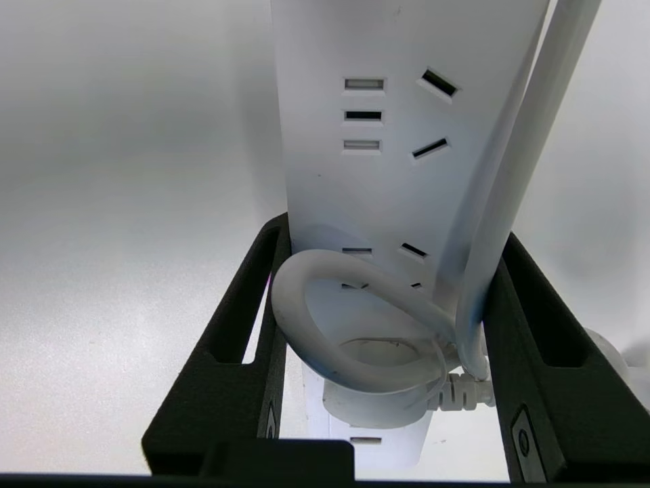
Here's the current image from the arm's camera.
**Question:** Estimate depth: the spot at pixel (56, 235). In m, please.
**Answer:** Approx. 0.196 m

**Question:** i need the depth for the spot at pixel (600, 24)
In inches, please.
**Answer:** Approx. 8.0 in

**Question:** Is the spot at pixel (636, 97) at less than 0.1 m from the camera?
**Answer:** Nope

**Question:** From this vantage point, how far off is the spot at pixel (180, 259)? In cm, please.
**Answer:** Approx. 20.4 cm

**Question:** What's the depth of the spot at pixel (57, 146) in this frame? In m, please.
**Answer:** Approx. 0.188 m

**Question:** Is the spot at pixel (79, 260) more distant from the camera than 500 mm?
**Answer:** Nope

